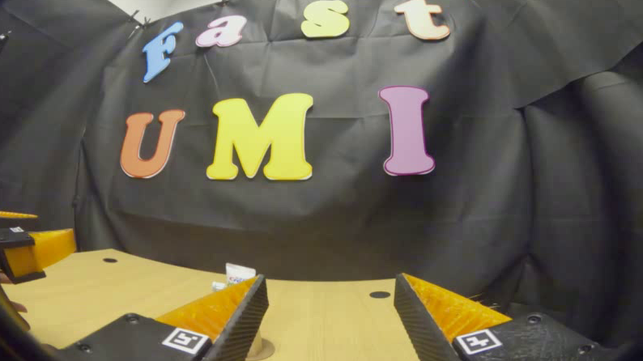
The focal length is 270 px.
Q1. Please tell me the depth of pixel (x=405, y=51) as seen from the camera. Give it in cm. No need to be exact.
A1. Approximately 83cm.

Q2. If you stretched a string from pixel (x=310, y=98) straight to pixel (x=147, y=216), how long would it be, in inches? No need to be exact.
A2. Somewhere around 32in.

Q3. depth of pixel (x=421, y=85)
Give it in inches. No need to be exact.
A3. About 30in from the camera.

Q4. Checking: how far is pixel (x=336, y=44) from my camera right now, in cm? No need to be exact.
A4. Maybe 91cm.

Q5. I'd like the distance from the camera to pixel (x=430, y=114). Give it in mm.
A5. The depth is 754mm.

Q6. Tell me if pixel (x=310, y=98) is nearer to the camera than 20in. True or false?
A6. False.

